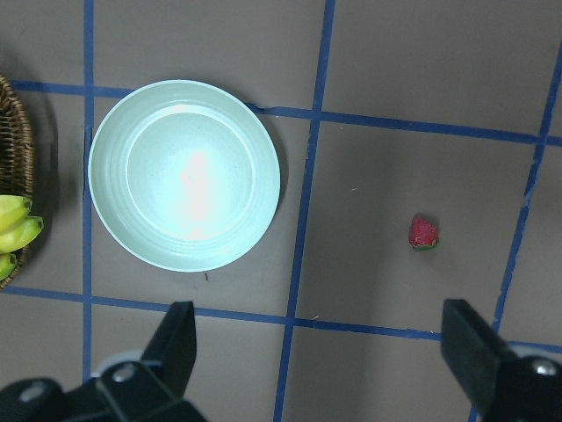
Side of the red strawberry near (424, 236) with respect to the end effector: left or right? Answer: Right.
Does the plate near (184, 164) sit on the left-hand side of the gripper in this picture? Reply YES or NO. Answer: YES.
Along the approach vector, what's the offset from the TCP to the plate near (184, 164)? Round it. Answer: About 11 in.
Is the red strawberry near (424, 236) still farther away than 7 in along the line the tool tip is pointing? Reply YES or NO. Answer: YES.
